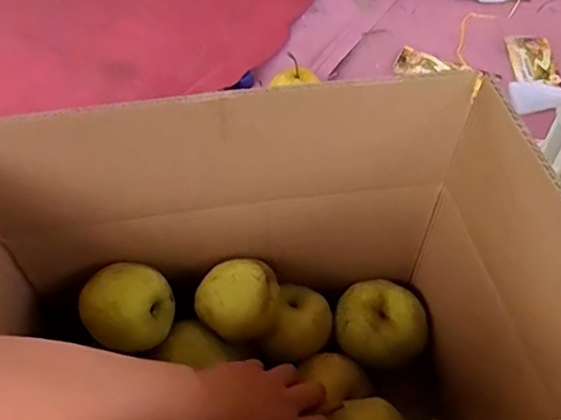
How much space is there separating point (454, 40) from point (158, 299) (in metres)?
0.762

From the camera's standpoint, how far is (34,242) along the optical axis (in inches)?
19.29

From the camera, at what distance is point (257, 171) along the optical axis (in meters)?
0.490

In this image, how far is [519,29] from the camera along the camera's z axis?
1.041m

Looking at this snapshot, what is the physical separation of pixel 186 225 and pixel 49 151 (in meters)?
0.148

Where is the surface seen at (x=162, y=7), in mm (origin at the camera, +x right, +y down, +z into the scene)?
(-208, -356, 1013)

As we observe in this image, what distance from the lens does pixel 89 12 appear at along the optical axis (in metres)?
0.998

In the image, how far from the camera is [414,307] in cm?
58.2

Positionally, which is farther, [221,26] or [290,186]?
[221,26]

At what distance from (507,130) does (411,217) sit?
0.166 meters

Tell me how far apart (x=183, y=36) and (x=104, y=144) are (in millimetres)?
623

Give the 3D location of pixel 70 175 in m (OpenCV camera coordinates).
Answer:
(-0.157, -0.026, 0.431)

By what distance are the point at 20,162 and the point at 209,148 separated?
137 mm

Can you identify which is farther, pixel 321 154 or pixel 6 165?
pixel 321 154

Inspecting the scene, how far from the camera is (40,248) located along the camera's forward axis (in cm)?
49.5

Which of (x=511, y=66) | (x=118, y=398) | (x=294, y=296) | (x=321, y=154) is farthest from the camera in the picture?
(x=511, y=66)

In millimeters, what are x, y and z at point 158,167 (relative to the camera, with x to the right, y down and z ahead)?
(-97, -34, 454)

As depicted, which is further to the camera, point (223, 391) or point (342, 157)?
point (342, 157)

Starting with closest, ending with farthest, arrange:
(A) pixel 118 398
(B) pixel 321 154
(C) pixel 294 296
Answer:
(A) pixel 118 398
(B) pixel 321 154
(C) pixel 294 296

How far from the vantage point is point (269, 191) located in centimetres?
51.0

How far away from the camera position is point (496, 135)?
408 mm

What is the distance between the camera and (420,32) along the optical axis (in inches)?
41.19

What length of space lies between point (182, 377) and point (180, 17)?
78.6 centimetres
